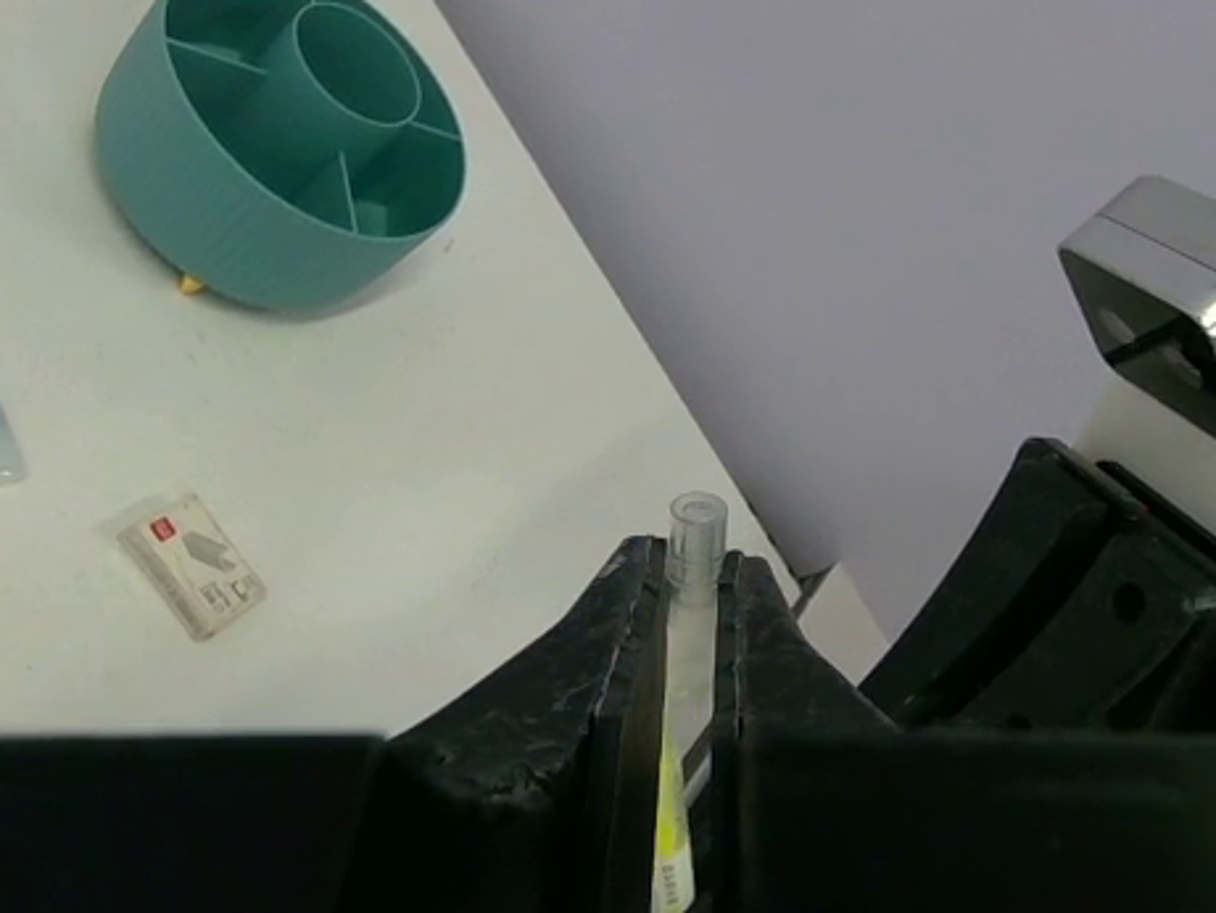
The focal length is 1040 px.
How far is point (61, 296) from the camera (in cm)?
43.5
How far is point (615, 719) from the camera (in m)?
0.09
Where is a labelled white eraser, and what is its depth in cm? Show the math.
Position in the image: (175, 542)
Endpoints: (152, 511), (233, 618)
Span in pixels = √((233 − 152)² + (618 − 511)²) = 134 px
Actual span ≈ 5.4 cm
Depth = focal length × actual span ÷ span in pixels = 1040 × 5.4 ÷ 134 = 41.9 cm
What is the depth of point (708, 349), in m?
0.78
